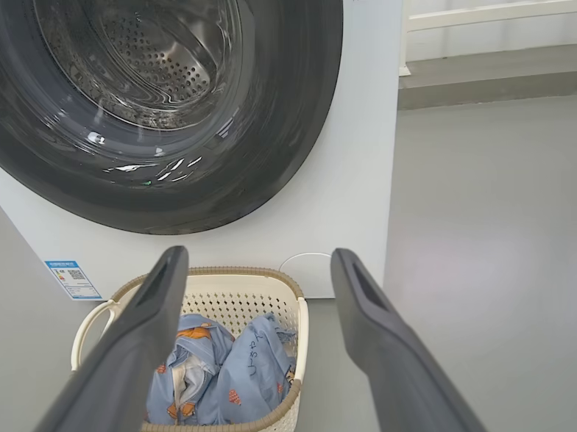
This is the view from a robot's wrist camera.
<question>distance camera the surface at [430, 4]
(Unit: centimetres)</question>
<answer>About 114.9 cm.</answer>
<question>So is the surface at [142, 244] further from the camera than 40 cm, would you say? (yes/no)</question>
<answer>Yes.</answer>
<question>What margin of depth does the surface at [71, 145] have over the surface at [142, 327], in centimetres?</question>
<answer>About 35.6 cm.</answer>
<question>Verify: the surface at [515, 292] has smaller depth from the camera than the surface at [355, 322]. (yes/no)</question>
<answer>No.</answer>
<question>What's the z-distance of the surface at [51, 288] from the camera, in centimetres?</question>
<answer>About 71.4 cm.</answer>
